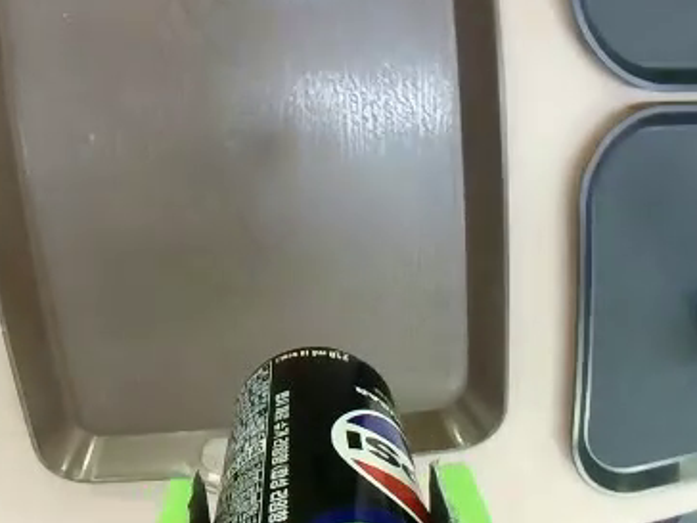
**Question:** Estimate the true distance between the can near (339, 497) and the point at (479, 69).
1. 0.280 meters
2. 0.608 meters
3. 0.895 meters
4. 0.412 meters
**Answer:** 1.

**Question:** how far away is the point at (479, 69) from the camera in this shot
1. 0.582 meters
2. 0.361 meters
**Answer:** 2.

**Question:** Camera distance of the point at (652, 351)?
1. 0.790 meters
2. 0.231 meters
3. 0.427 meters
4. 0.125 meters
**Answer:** 3.

